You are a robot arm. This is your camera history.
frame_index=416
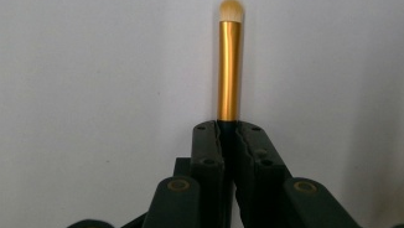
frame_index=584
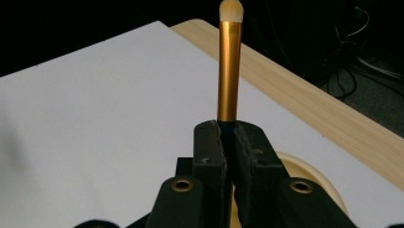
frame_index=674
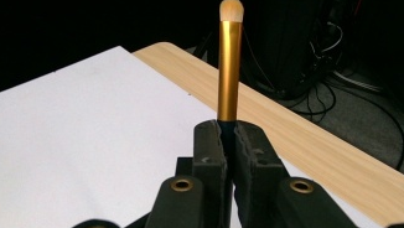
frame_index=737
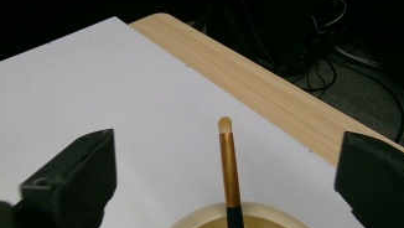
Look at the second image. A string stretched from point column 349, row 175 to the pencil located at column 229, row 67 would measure 0.272 m.
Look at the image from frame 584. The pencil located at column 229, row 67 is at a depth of 0.086 m.
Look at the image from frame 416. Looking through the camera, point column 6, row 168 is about 0.107 m away.
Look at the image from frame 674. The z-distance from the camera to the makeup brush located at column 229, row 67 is 0.086 m.
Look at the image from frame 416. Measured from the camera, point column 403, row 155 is 0.110 m away.
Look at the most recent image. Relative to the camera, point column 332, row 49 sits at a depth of 1.473 m.
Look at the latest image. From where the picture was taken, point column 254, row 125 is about 0.298 m away.
